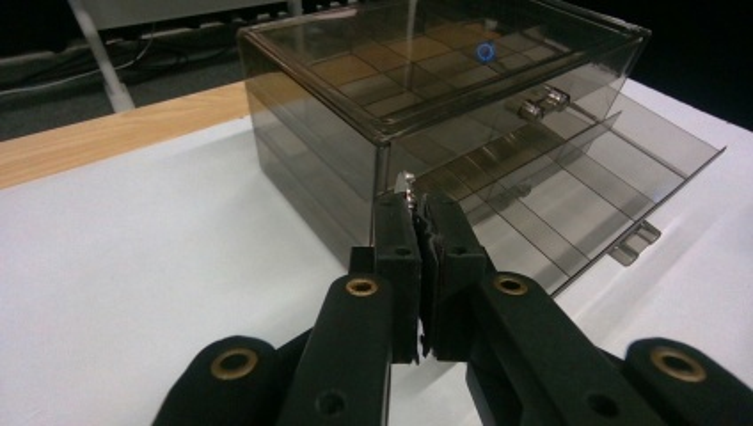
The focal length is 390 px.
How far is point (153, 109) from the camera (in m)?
0.367
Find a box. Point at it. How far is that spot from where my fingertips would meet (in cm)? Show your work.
Where the fingertips would meet: at (409, 238), depth ≈ 11.4 cm
Box: at (459, 93), depth ≈ 17.7 cm
Forward = object depth − fingertip depth = 17.7 − 11.4 = 6.3 cm
Right of the fingertips ≈ 2.8 cm
Down from the fingertips ≈ -6.3 cm
Distance = √(forward² + right² + down²) = √(6.3² + 2.8² + (-6.3)²) = 9.3 cm
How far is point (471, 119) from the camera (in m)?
0.183
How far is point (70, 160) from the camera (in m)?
0.309
